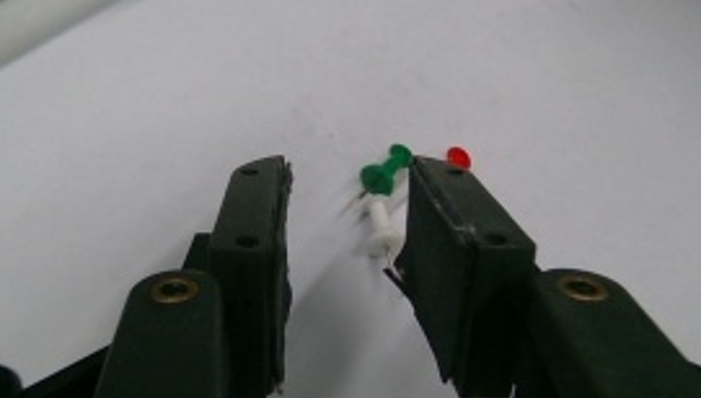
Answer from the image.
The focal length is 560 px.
[INFO] distance from camera to the spot at (668, 226): 157 millimetres
[INFO] distance from camera to the spot at (319, 220): 135 millimetres
[INFO] distance from camera to the spot at (474, 311): 78 millimetres
